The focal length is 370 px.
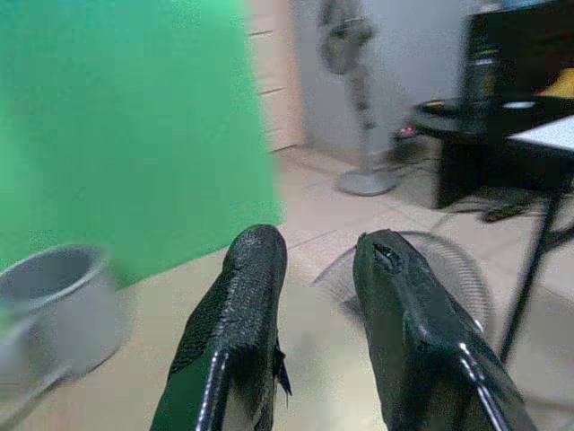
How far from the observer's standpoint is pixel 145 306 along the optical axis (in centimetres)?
39.6

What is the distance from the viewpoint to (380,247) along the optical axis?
8.1 cm

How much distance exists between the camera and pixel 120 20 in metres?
0.339

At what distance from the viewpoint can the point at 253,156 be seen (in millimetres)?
444

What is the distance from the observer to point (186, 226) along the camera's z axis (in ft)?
1.431

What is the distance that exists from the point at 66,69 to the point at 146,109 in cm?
7.5

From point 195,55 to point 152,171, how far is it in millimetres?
130

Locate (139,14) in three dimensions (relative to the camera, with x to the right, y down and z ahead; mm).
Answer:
(-143, -190, 345)

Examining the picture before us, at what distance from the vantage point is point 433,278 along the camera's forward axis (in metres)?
0.071

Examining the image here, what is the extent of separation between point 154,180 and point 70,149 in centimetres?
8.5

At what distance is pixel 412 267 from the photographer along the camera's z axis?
0.073 meters

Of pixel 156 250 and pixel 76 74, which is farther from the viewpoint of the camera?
pixel 156 250

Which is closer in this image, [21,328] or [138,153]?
[21,328]

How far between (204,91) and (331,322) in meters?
0.272

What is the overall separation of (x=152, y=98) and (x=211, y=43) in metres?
0.084

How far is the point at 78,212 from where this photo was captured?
375 mm

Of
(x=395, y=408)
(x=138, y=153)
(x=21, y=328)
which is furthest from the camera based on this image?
(x=138, y=153)

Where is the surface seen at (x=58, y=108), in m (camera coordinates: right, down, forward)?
(-0.217, -0.100, 0.340)

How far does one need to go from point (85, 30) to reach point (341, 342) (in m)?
0.359

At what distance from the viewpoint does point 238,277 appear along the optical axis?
6.9 centimetres

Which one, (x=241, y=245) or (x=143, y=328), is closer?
(x=241, y=245)

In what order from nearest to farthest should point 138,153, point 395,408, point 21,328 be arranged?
point 395,408 → point 21,328 → point 138,153

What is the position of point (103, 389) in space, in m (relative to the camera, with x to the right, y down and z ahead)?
(-0.158, 0.148, 0.308)
